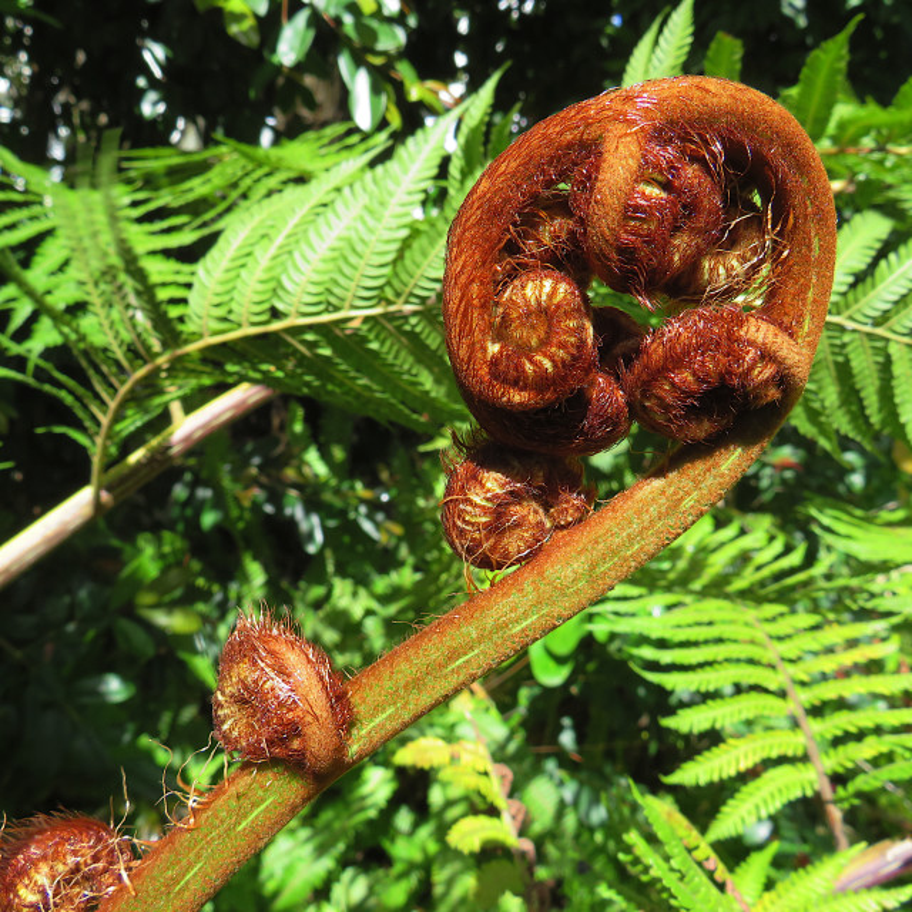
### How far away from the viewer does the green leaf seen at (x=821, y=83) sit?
59.8 centimetres

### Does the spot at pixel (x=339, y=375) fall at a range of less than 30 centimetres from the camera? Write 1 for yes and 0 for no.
0

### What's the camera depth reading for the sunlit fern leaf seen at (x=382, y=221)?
51.3 centimetres

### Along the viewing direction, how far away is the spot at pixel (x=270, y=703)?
33.7 centimetres

